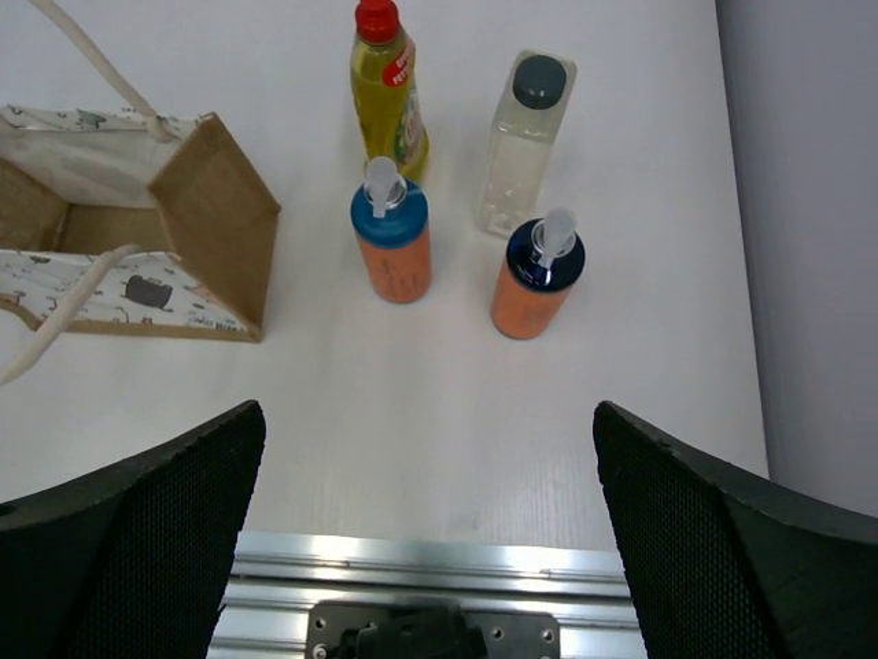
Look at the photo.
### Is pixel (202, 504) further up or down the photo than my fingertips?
down

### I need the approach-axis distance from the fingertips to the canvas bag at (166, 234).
20.1 cm

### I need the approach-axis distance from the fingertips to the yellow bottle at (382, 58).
31.0 cm

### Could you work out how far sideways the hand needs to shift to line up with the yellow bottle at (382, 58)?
left 3.5 cm

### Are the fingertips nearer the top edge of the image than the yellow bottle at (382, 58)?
no

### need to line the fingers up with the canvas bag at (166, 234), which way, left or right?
left

